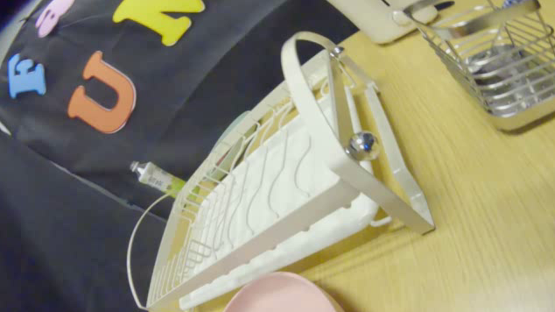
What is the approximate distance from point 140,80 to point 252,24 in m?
0.40

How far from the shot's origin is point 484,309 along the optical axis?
3.96 inches

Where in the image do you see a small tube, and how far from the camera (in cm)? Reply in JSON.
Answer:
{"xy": [158, 178], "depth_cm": 69.9}

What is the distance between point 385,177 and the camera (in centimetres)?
22.3

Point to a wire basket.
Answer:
(505,63)

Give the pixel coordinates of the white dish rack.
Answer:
[283,190]

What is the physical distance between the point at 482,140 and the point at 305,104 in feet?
0.48

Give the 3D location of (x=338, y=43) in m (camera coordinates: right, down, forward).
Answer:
(0.132, -0.349, 0.680)

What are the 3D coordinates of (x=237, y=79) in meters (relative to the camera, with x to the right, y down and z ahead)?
(-0.125, -0.257, 0.787)

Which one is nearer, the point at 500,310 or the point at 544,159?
the point at 500,310

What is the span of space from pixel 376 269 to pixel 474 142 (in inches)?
5.49

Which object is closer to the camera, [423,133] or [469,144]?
[469,144]

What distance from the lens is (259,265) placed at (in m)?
0.24

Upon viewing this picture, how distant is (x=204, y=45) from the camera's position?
72.4cm

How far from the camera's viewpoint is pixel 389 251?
182 millimetres

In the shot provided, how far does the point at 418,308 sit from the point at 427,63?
12.68 inches

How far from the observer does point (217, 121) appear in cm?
88.5

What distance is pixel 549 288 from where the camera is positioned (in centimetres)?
7.8

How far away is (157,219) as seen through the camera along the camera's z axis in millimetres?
1107

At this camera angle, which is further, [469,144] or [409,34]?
[409,34]
